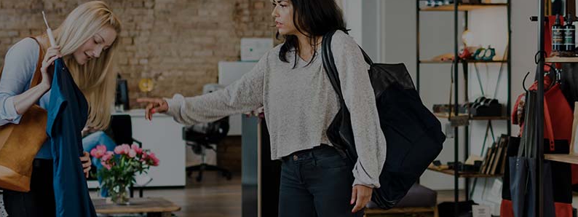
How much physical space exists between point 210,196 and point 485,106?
456cm

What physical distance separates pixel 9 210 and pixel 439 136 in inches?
56.4

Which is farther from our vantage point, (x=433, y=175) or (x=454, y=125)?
(x=433, y=175)

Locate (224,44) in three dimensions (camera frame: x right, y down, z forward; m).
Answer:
(-0.86, -0.85, 14.81)

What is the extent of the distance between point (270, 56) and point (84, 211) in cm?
82

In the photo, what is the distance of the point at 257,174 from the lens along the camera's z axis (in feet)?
25.7

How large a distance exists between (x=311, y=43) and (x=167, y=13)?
1123 centimetres

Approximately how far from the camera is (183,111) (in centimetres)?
395

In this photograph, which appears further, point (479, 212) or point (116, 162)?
point (116, 162)

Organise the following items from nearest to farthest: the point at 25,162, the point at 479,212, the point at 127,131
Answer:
the point at 25,162
the point at 479,212
the point at 127,131

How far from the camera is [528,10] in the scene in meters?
7.83

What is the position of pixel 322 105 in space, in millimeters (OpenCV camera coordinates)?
(110, -8, 3569)

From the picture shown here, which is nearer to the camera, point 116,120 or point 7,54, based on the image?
point 7,54

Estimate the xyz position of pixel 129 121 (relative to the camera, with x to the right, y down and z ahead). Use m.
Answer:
(-1.58, 0.13, 11.09)

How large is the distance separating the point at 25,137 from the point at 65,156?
134 millimetres

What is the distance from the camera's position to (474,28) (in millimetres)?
8476

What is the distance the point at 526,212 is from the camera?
4013mm

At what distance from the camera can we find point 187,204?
1084 cm

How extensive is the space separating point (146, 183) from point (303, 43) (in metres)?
5.72

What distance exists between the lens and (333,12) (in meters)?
3.63

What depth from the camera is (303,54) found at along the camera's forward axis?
3649 millimetres

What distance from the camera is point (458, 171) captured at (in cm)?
752

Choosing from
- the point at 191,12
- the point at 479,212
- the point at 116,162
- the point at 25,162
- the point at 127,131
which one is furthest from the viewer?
the point at 191,12
